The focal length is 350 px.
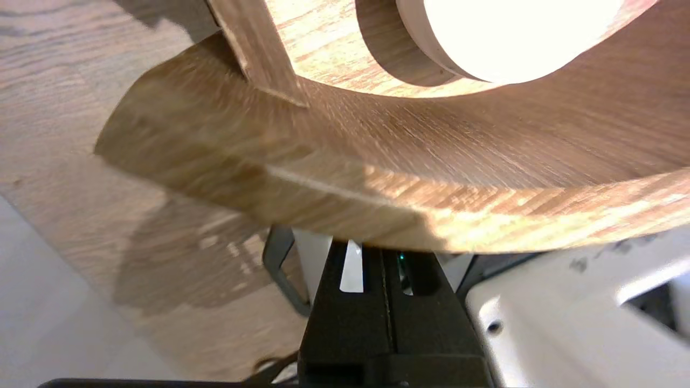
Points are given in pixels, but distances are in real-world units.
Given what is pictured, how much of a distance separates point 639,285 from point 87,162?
83.6 centimetres

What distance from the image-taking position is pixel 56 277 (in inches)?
28.25

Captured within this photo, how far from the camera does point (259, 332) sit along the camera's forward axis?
946 millimetres

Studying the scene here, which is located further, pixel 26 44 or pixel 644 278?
pixel 26 44

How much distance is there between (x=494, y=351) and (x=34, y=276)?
0.82 m

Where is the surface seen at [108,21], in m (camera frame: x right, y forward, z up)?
(-0.401, 0.592, 0.298)

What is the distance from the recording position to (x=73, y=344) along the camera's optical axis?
68.9cm

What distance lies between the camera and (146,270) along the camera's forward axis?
806mm

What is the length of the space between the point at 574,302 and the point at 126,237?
829 millimetres

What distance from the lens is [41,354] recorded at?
24.35 inches

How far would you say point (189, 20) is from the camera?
24.19 inches

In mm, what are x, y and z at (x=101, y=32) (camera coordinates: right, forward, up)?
(-416, 596, 283)

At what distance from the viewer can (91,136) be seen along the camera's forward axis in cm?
66.3

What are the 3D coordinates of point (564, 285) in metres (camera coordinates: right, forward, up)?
(0.142, 0.222, -0.057)

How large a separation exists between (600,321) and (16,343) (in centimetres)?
81.2

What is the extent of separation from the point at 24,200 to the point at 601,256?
925mm

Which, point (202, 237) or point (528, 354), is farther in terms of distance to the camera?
point (202, 237)

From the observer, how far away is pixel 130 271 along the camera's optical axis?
799 mm

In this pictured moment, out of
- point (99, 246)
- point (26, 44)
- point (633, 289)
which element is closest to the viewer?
point (633, 289)

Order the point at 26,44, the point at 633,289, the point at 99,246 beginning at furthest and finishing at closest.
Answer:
1. the point at 99,246
2. the point at 26,44
3. the point at 633,289

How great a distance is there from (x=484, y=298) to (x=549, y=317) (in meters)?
0.04

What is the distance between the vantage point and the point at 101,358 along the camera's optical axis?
74.3 cm

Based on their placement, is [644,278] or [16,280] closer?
[644,278]
